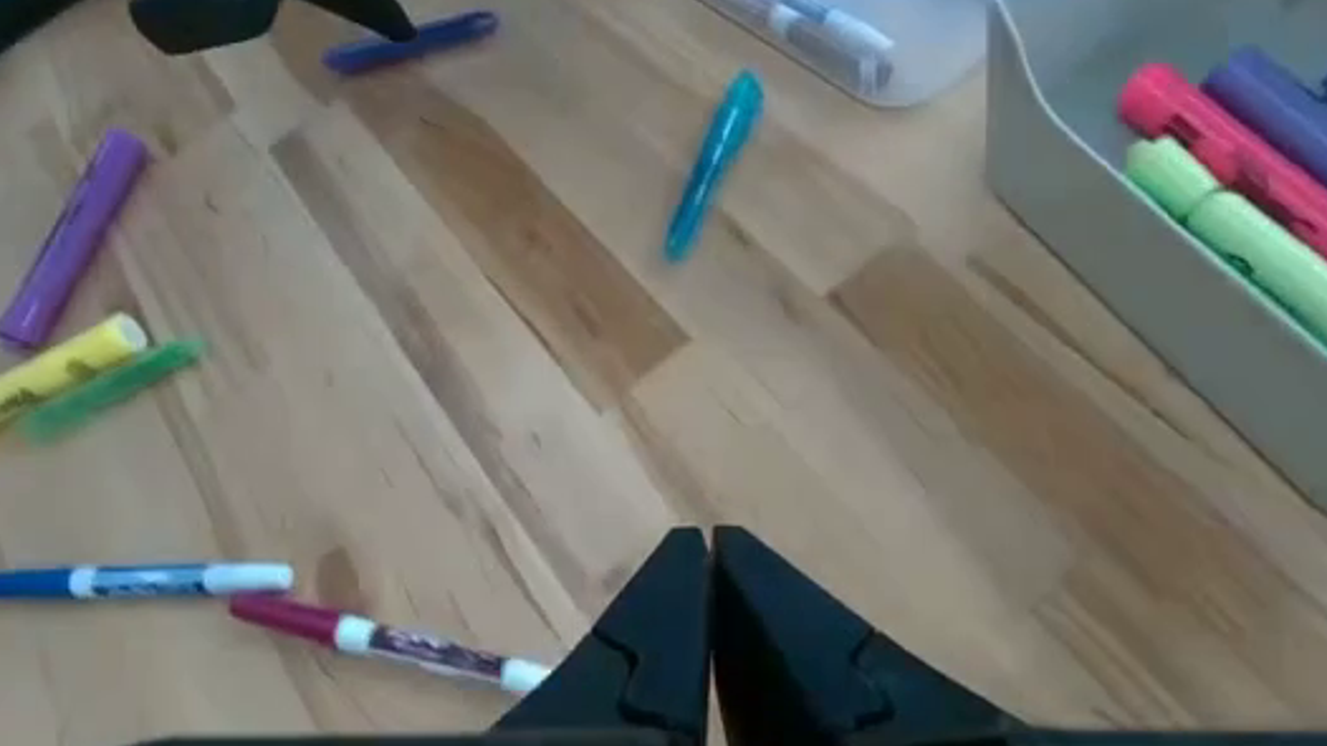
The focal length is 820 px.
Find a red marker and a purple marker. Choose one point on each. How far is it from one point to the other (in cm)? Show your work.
Red marker: pixel (1163, 104), depth ≈ 26.5 cm
Purple marker: pixel (29, 317), depth ≈ 36.8 cm
Gap across the image ≈ 45.1 cm
Depth gap = 36.8 - 26.5 = 10.3 cm
Straight-line distance = sqrt(gap across the image^2 + depth gap^2) = sqrt(45.1^2 + 10.3^2) = 46.3 cm
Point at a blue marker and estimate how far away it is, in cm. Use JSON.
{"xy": [736, 117], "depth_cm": 32.1}
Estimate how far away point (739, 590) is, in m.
0.084
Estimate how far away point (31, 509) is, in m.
0.337
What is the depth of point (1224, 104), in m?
0.264
